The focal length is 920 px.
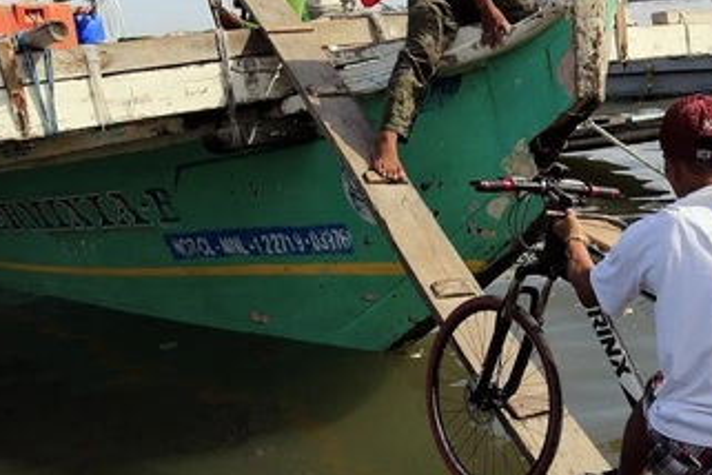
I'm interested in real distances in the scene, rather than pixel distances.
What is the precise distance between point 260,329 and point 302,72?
2147 mm

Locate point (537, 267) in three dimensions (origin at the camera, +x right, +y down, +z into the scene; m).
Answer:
(0.70, 0.11, 3.51)

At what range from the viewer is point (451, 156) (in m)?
5.40

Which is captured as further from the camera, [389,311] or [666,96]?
[666,96]

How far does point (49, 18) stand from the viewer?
4934 mm

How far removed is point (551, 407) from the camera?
3580 mm

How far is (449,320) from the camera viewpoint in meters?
3.95

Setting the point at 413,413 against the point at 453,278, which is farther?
the point at 413,413

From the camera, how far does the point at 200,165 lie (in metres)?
6.27

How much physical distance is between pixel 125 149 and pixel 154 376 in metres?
1.70

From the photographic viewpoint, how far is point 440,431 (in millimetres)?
4157

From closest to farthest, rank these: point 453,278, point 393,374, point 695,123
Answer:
point 695,123 → point 453,278 → point 393,374

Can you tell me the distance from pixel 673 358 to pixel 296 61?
334 cm

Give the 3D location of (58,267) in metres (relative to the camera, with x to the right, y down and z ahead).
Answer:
(-2.63, 0.25, 8.28)

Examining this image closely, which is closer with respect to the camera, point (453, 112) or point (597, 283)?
point (597, 283)

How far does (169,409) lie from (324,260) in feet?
4.74

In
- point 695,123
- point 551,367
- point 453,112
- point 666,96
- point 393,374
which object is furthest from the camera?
point 666,96

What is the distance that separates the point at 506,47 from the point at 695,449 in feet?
8.66

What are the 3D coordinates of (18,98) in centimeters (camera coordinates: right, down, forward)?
(-169, -70, 461)

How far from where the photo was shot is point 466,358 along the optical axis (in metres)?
3.96

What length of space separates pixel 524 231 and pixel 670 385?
97.5 inches

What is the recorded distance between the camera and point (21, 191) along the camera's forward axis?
314 inches

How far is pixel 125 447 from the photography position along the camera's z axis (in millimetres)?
5777
